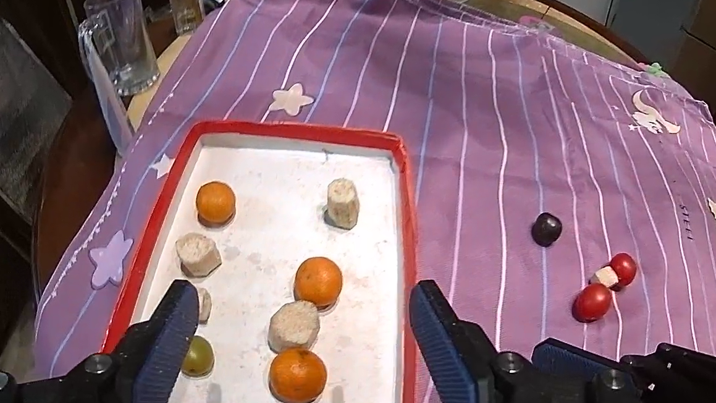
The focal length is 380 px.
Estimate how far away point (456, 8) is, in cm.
54.4
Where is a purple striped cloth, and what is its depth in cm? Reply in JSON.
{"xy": [514, 125], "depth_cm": 39.5}
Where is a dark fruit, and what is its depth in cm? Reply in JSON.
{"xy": [592, 303], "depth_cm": 23.4}
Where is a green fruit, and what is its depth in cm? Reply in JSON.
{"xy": [198, 362], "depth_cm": 22.6}
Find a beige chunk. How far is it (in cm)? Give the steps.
Pixel: (198, 253)
Opposite edges: (179, 260), (216, 248)
Span in pixels = sqrt((216 - 179)^2 + (260 - 248)^2) = 39 px
Physical span ≈ 2.9 cm
Depth = focal length * physical span / span in pixels = 380 * 2.9 / 39 = 28.3 cm
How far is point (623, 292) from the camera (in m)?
0.255
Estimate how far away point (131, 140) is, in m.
0.402
